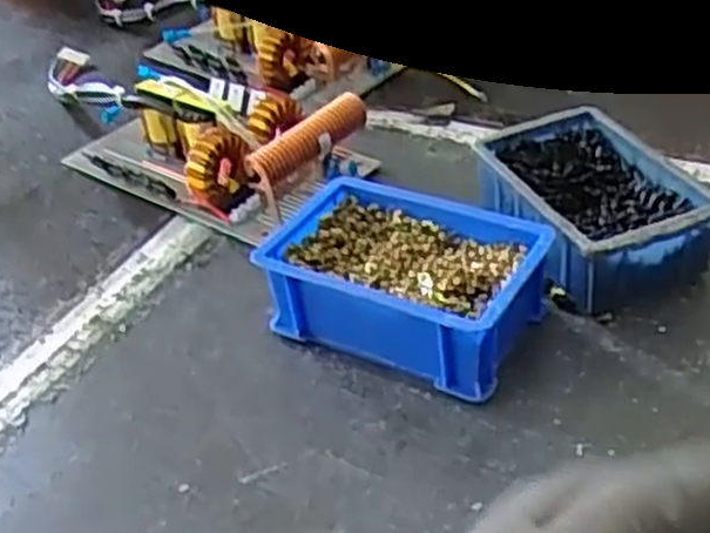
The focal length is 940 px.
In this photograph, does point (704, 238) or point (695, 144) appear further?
point (695, 144)

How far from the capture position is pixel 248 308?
22.75 inches

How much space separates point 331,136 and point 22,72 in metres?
0.444

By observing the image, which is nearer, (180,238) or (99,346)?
(99,346)

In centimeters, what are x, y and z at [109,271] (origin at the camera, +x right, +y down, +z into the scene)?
(-16.4, 0.4, 63.1)

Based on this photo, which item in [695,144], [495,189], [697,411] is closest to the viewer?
[697,411]

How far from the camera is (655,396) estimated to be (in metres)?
0.486

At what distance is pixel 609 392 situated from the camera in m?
0.492

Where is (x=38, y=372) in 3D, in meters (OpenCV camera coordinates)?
(-0.184, 0.062, 0.548)

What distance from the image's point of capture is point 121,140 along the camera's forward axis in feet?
2.491

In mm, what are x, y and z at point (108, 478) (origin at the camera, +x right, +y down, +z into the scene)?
(-124, 106, 472)

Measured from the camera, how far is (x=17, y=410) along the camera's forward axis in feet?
1.714

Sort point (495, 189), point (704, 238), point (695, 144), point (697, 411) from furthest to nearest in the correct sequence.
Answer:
point (695, 144) → point (495, 189) → point (704, 238) → point (697, 411)

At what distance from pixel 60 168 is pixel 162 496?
390 mm

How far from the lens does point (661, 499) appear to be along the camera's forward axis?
22.1cm

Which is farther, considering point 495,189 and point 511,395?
point 495,189

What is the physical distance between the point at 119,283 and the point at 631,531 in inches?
18.05

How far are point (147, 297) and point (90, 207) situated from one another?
14.4 centimetres

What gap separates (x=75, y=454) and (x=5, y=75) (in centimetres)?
58.1

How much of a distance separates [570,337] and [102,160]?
380 millimetres

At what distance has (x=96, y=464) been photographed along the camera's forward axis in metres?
0.482

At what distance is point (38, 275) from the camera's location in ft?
2.078

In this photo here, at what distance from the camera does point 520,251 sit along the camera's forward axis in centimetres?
52.1
